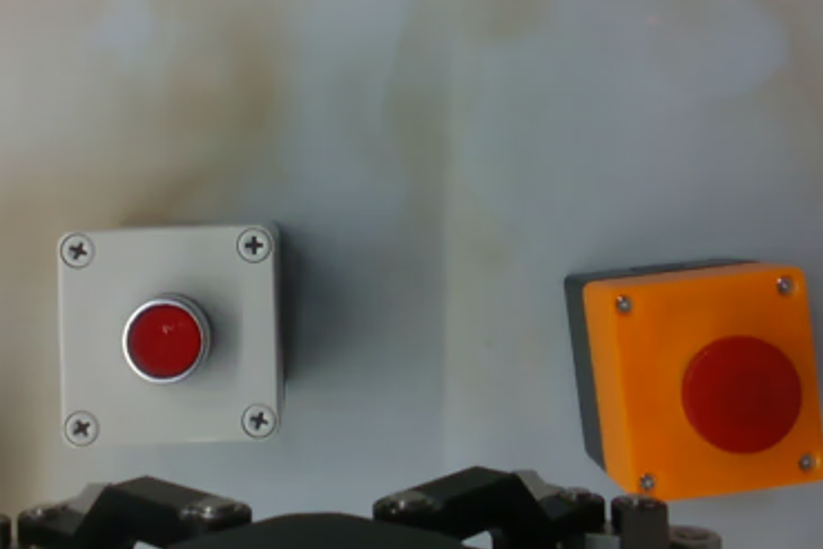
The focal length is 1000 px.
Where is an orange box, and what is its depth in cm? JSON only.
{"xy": [692, 335], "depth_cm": 36.1}
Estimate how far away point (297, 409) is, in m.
0.42
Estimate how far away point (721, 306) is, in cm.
36.2
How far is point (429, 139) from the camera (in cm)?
42.5
